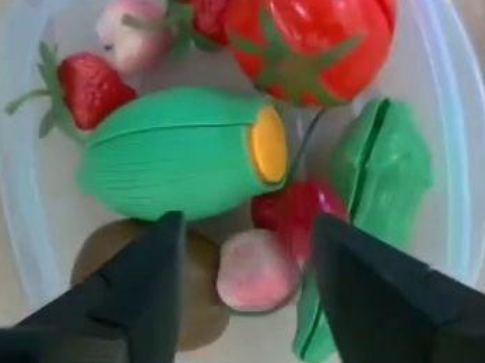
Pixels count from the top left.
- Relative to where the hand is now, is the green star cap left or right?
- right
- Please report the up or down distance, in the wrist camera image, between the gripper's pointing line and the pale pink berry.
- down: 3.7cm
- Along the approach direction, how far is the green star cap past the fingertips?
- ~4.4cm
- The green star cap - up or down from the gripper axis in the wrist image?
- up
